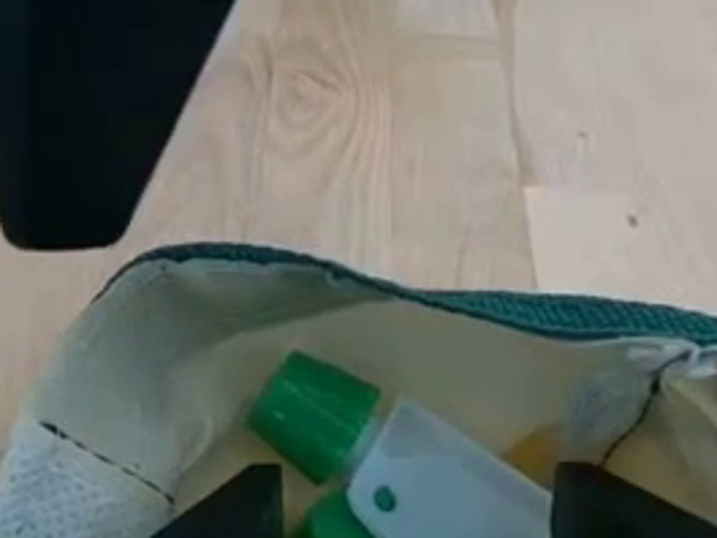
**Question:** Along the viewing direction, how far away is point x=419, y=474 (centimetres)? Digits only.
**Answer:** 11.9

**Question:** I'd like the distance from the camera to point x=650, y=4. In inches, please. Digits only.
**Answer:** 15.7

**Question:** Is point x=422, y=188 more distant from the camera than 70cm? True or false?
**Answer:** False.

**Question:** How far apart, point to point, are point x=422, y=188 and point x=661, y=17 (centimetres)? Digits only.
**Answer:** 15.7

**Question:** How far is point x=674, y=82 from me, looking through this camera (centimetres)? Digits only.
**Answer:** 36.0

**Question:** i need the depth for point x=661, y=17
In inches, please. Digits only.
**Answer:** 15.4

